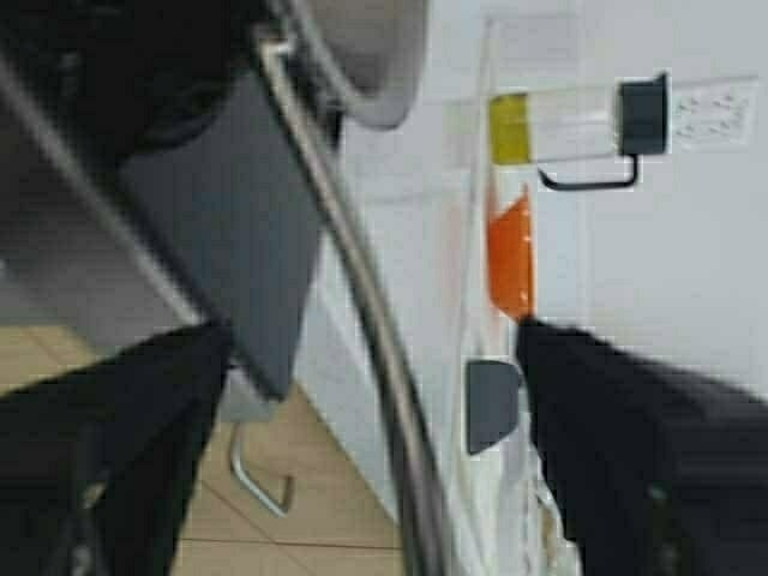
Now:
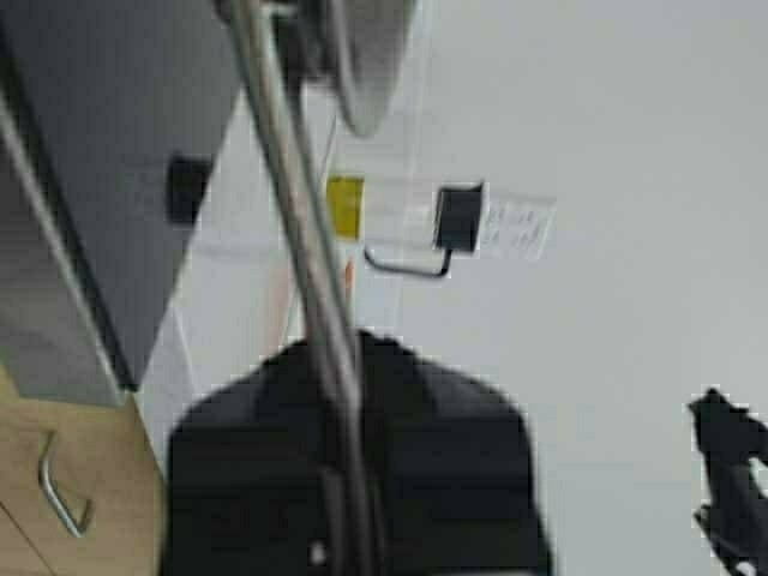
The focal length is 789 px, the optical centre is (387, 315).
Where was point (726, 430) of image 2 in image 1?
out of view
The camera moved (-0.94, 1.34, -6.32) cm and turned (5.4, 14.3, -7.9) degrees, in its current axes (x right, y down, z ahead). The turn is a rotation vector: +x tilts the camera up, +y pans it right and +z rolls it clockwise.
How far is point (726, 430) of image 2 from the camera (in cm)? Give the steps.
Same point in image 1: out of view, so can't triangulate
Estimated depth: about 36.2 cm
